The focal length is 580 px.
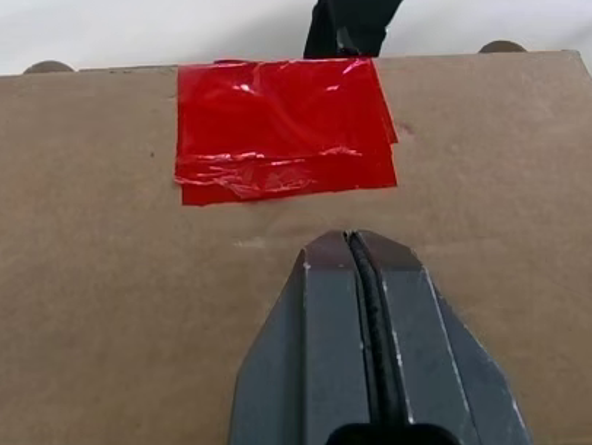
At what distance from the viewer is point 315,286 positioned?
71 mm

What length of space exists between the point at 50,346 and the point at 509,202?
0.088 metres

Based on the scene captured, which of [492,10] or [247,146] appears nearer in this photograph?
[247,146]

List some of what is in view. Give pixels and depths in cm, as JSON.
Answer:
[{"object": "red tape", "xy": [285, 130], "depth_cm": 12.3}]

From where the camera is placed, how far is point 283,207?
0.113 metres

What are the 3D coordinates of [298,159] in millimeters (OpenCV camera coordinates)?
(1, -13, 119)

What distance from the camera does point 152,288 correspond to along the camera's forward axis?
0.102 m

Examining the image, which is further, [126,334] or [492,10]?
[492,10]

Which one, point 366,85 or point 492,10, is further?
point 492,10

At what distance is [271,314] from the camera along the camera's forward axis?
0.075m

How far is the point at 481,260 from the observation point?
0.104 metres

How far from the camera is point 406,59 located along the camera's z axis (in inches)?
5.48

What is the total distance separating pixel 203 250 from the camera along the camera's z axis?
107 millimetres

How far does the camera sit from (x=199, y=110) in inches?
5.04

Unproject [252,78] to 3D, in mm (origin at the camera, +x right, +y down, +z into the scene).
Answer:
(-10, -33, 132)
